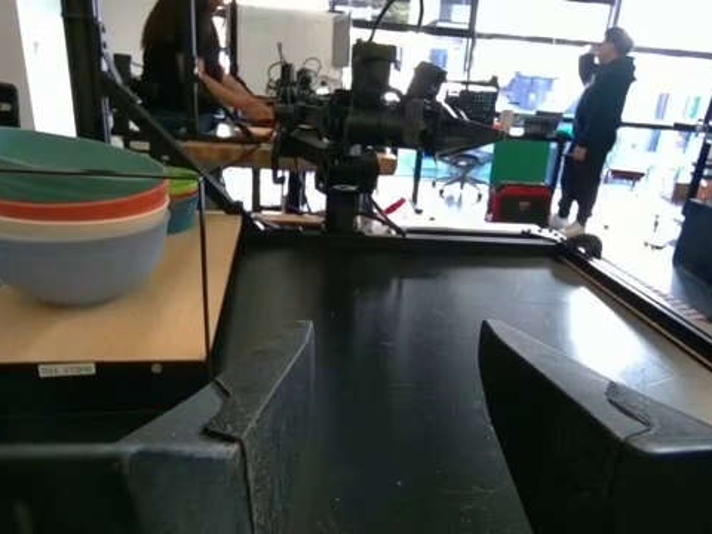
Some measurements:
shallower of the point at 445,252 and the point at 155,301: point at 155,301
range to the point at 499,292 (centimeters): 67.7
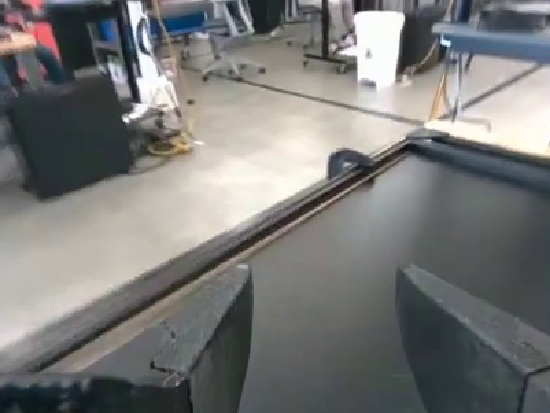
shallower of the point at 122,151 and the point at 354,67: point at 122,151
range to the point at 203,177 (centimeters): 276.7
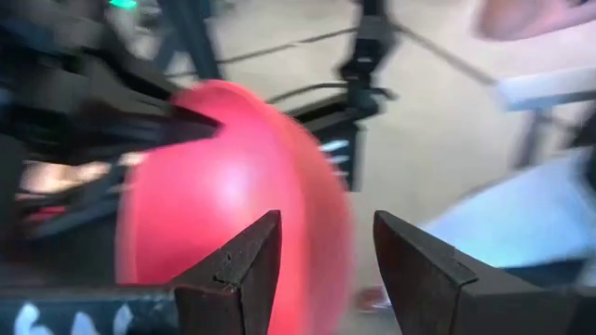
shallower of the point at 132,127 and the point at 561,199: point at 132,127
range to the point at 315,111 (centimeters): 57.8
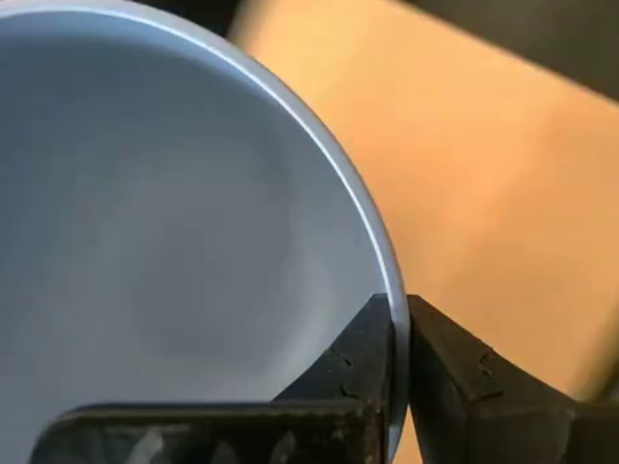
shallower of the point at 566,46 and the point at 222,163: point at 222,163
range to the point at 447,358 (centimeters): 6.9
